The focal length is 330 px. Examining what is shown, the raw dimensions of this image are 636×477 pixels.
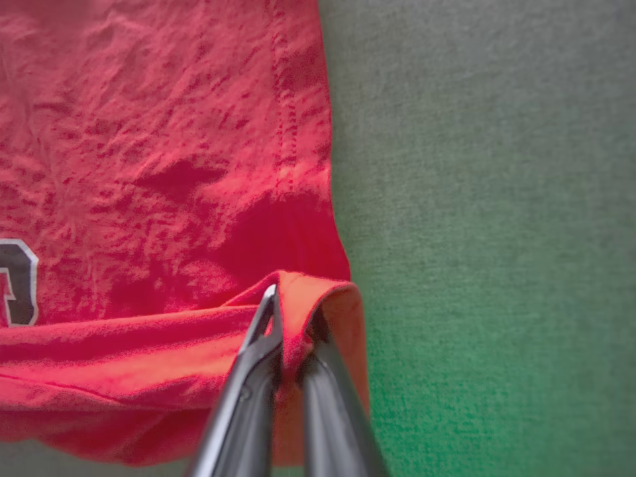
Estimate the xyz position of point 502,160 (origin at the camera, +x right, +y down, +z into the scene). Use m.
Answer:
(0.055, -0.023, 0.106)

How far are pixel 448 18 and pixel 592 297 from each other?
0.322 ft

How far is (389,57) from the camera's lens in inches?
4.78

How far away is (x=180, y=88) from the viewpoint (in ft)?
0.494

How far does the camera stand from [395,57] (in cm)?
12.1

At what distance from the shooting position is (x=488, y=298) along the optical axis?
0.339 ft

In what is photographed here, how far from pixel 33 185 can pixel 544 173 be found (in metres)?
0.230

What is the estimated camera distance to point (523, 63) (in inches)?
4.27

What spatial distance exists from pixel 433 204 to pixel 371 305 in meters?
0.038

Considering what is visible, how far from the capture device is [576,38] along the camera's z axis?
106 millimetres

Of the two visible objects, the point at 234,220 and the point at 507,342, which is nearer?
the point at 507,342

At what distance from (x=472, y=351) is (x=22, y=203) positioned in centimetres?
22.5

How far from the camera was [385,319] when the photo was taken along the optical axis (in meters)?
0.111

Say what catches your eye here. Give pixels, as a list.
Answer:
- garment (297,298)

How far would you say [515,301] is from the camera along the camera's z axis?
0.101 meters

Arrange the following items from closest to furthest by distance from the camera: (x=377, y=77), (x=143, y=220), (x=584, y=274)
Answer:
(x=584, y=274) → (x=377, y=77) → (x=143, y=220)

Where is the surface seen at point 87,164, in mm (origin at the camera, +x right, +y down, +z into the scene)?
(-116, -38, 156)

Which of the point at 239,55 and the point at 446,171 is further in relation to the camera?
the point at 239,55
